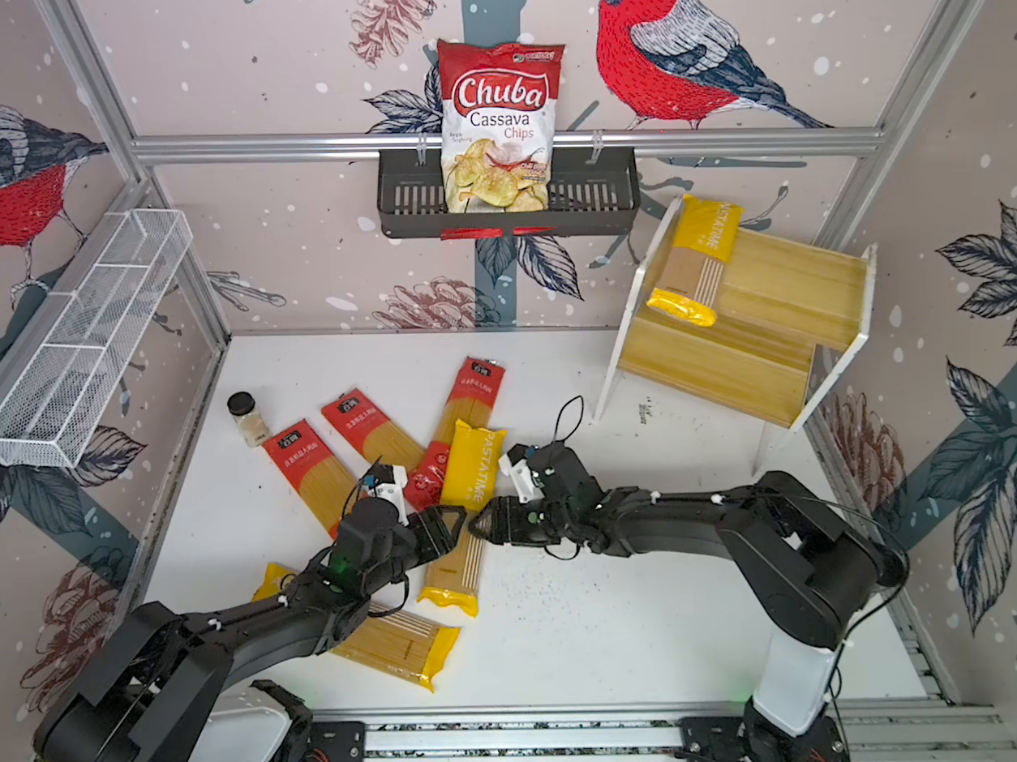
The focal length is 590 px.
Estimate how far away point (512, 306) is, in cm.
124.5
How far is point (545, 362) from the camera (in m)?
1.18
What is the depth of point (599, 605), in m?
0.88
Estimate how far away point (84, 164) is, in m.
0.87
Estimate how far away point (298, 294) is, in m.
1.21
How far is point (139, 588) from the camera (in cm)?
94.2
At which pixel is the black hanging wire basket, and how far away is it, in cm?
(594, 191), 96.2 cm
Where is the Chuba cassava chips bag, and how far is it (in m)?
(496, 141), 0.878 m
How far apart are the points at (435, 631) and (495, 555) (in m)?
0.15
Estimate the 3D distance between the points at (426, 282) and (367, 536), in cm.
65.9
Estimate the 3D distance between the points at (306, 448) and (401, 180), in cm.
48.2
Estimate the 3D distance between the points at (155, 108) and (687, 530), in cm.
97.2
